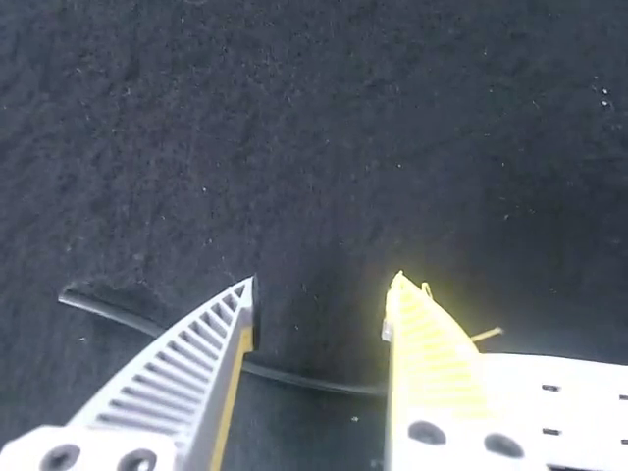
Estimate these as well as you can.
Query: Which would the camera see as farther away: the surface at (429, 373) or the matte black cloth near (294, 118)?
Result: matte black cloth near (294, 118)
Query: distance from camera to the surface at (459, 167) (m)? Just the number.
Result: 0.173
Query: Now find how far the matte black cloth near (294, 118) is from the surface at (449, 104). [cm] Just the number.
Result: 6.3
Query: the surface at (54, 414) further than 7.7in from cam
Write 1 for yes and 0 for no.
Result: 0
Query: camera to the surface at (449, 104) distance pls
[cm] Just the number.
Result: 18.2
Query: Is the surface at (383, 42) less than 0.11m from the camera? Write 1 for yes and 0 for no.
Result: 0
